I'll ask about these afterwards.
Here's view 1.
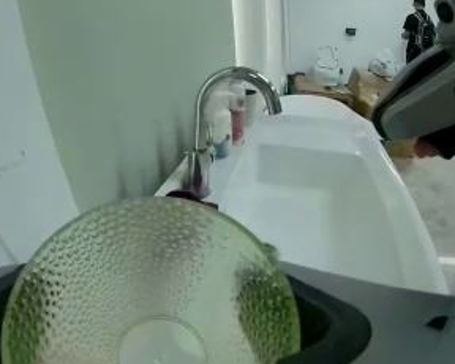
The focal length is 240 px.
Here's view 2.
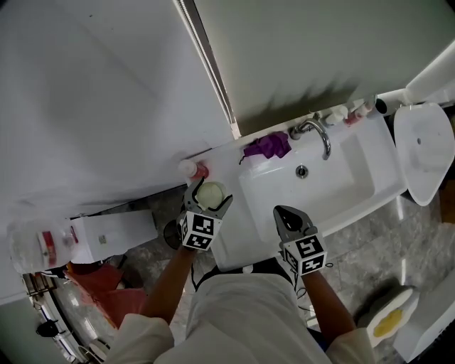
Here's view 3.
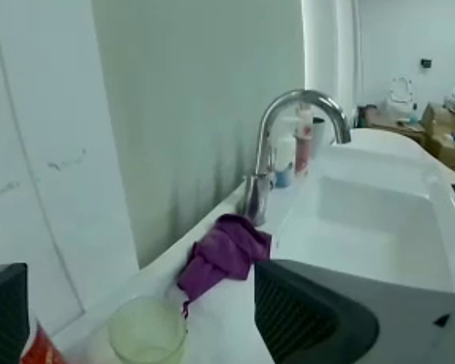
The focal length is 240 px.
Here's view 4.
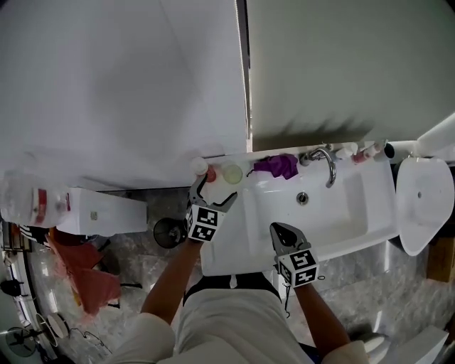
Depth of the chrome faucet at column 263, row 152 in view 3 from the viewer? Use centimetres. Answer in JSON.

{"answer_cm": 45}

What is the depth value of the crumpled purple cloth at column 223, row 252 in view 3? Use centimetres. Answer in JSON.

{"answer_cm": 38}

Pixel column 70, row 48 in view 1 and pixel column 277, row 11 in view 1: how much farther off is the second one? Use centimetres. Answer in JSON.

{"answer_cm": 175}

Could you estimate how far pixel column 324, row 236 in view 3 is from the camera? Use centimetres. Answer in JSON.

{"answer_cm": 67}

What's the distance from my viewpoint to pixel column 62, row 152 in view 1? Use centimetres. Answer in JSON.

{"answer_cm": 36}

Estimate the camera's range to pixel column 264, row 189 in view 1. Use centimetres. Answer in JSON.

{"answer_cm": 75}

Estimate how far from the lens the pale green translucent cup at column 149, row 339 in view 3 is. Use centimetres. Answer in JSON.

{"answer_cm": 28}

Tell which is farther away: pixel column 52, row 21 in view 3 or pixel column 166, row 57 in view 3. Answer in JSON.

{"answer": "pixel column 166, row 57 in view 3"}

